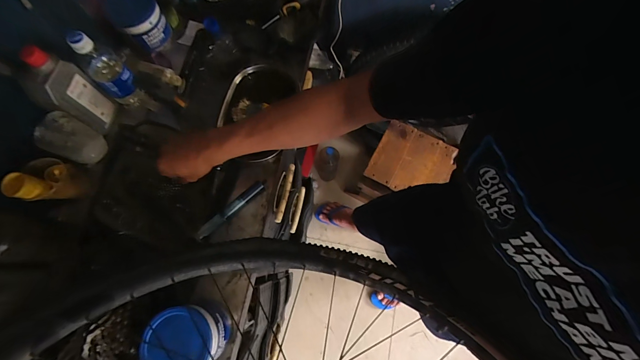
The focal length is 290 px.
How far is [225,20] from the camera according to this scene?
658mm

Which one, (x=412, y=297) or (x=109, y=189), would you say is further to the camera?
(x=109, y=189)

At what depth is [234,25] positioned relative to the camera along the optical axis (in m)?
0.660

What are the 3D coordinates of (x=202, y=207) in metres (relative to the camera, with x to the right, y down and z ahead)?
(-0.223, 0.052, 0.556)

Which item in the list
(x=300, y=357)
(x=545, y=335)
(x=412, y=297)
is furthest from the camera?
(x=300, y=357)

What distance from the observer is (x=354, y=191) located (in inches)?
56.19

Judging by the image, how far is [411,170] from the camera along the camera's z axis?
1057 millimetres

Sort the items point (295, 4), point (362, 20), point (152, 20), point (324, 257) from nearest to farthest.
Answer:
point (324, 257), point (152, 20), point (295, 4), point (362, 20)

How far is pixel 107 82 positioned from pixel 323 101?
1.432 ft

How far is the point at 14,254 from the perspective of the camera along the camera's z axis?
17.24 inches

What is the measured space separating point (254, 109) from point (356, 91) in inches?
10.44

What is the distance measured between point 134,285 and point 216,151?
0.217m

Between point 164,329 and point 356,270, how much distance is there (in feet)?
0.994

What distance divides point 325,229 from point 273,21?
0.952 metres

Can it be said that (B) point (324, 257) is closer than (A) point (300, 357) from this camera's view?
Yes

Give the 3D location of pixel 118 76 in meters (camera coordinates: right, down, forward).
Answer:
(-0.388, -0.201, 0.565)

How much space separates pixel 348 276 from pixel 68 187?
1.700 feet

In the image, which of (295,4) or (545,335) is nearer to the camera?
(545,335)

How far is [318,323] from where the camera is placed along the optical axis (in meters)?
1.283

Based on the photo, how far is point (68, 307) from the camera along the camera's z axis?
33.8 cm

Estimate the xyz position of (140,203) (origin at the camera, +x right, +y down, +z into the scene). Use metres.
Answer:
(-0.346, 0.046, 0.566)

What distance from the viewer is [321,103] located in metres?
0.405

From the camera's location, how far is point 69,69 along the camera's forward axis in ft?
1.625
